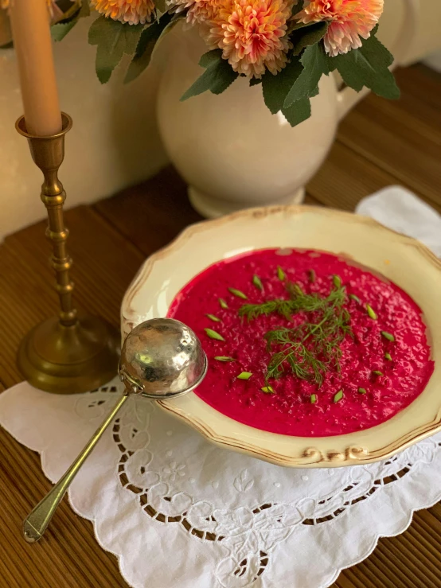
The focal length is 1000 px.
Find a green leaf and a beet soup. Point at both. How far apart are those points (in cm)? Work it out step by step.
Green leaf: pixel (368, 68), depth ≈ 66.3 cm
Beet soup: pixel (304, 342), depth ≈ 67.0 cm
Difference in the image plane ≈ 18.6 cm
Depth difference = 67.0 - 66.3 = 0.7 cm
Distance = √(difference in the image plane² + depth difference²) = √(18.6² + 0.7²) = 18.6 cm
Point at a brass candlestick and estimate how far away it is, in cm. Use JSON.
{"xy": [68, 332], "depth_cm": 69.6}
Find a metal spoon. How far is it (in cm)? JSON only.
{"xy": [144, 375], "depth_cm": 61.6}
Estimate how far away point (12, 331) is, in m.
0.738
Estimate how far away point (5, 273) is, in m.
0.783
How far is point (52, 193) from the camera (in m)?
0.609
